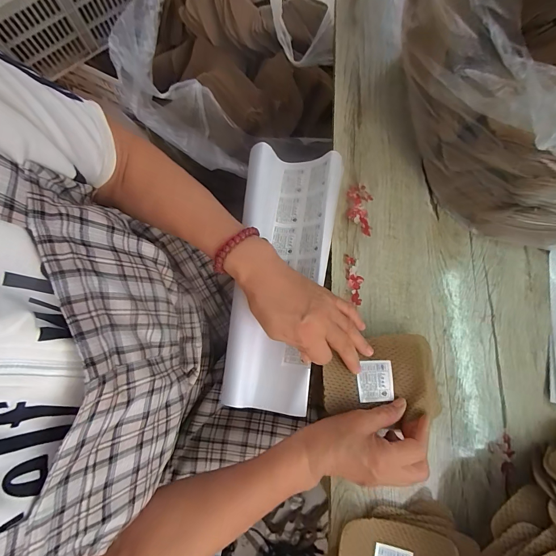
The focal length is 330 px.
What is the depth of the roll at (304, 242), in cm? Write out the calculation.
Edge pixels: (296, 163), (264, 411)
True span ≈ 32.3 cm
Span in pixels = √((296 - 264)² + (411 - 163)²) = 250 px
Depth = focal length · true span / span in pixels = 330 · 32.3 / 250 = 42.6 cm
